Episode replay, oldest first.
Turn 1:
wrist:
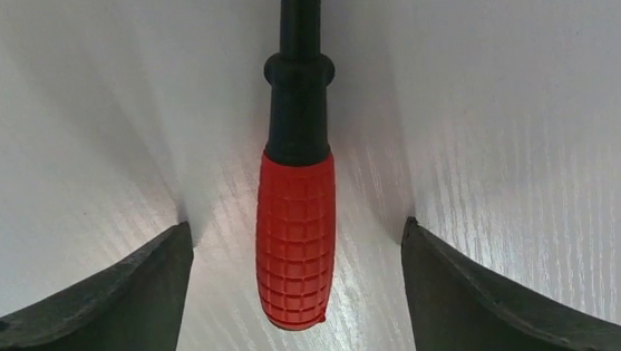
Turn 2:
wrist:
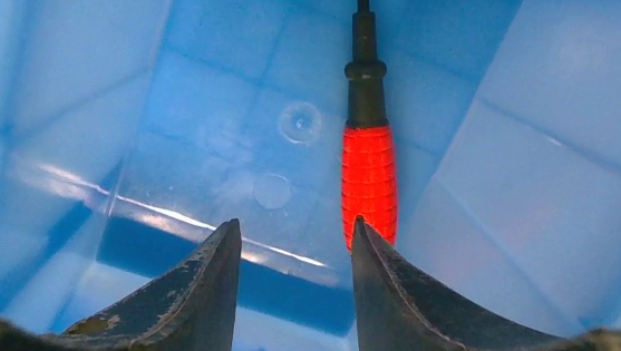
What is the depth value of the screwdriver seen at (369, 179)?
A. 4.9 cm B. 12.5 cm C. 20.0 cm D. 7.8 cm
C.

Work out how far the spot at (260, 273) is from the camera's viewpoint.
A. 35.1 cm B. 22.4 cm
B.

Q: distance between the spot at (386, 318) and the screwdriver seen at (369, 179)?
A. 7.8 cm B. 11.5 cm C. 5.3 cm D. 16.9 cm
B.

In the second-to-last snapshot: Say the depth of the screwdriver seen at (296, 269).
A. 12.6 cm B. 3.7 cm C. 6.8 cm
A.

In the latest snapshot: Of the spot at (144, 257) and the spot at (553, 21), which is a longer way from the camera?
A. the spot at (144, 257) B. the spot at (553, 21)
A.

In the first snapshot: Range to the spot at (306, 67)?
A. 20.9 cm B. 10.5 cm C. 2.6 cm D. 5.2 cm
B.

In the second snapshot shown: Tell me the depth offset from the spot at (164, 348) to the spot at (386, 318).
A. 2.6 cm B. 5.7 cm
A.

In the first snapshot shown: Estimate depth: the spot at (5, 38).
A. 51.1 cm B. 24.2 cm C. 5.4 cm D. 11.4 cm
D.

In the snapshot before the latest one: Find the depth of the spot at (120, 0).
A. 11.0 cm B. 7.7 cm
A.

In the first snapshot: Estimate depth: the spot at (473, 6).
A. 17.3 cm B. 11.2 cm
B.

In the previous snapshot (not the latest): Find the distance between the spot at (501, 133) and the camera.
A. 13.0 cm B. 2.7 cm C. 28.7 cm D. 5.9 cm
A.

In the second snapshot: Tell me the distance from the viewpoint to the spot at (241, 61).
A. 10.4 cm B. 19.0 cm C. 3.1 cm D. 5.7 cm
B.

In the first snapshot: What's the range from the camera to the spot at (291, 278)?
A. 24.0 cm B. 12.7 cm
B.

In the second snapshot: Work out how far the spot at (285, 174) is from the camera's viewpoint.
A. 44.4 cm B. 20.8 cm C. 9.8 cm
B.

